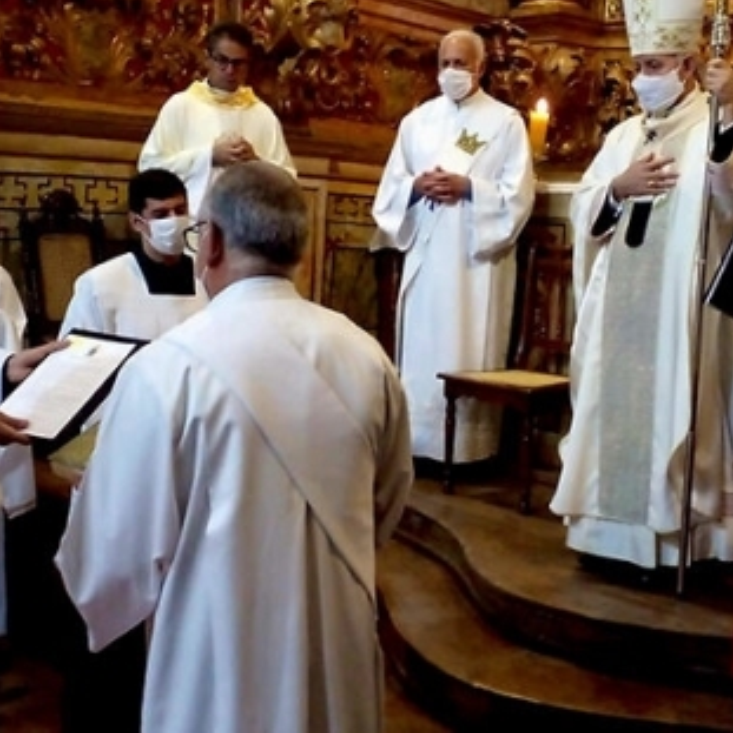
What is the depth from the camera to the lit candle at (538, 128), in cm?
657.8
